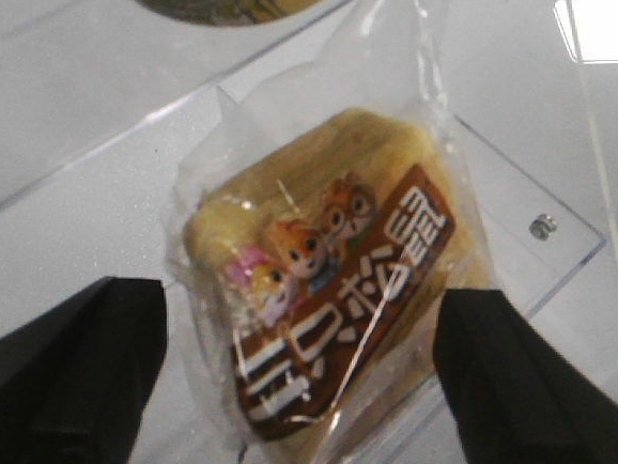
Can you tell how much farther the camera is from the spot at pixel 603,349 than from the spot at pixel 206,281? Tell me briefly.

Something like 16.9 centimetres.

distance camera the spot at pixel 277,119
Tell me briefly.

Around 34.8 centimetres.

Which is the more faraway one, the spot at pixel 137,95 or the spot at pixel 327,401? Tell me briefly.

The spot at pixel 137,95, I'd say.

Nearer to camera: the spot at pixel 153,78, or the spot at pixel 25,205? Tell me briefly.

Looks like the spot at pixel 25,205.

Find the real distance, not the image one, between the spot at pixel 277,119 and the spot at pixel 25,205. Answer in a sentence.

I'd say 16.3 centimetres.

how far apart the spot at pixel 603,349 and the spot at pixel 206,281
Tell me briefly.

25.2 centimetres or so.

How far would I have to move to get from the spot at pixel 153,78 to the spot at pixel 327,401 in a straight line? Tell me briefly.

~30.8 centimetres

